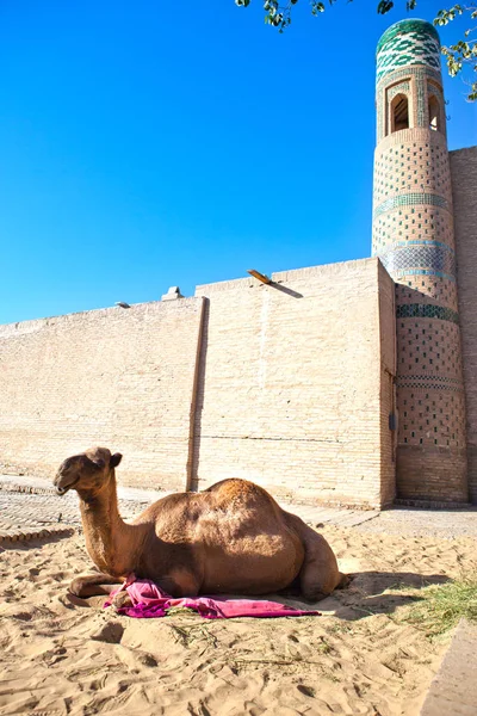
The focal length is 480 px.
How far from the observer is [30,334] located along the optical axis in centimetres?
1847

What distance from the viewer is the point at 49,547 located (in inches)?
210

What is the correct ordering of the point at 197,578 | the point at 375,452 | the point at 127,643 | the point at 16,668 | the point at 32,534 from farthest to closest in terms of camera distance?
the point at 375,452 > the point at 32,534 > the point at 197,578 > the point at 127,643 > the point at 16,668

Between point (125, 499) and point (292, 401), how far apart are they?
4615mm

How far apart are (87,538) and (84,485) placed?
0.52 meters

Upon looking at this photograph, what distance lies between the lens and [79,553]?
5.06 meters

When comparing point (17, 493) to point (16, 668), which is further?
point (17, 493)

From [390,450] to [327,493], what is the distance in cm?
207

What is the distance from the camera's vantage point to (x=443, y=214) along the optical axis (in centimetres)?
1411

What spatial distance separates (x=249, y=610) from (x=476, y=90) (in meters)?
5.77

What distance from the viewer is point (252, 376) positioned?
1298 cm

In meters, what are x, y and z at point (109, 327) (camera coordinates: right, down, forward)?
(-4.36, -1.02, 16.30)

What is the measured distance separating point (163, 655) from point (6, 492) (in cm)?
1094

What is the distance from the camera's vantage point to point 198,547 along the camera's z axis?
11.8 ft

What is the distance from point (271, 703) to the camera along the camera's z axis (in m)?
2.08

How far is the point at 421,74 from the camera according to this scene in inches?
595

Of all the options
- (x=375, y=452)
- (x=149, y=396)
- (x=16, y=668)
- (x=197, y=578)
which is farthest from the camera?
(x=149, y=396)

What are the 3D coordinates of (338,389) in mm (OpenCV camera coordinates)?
(2407, 764, 11695)

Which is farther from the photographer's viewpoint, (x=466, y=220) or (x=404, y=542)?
(x=466, y=220)

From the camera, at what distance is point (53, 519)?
23.6 ft

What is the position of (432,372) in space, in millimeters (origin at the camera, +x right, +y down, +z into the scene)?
(5181, 399, 12938)

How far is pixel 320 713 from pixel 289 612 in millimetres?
1302

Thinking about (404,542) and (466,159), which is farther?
(466,159)
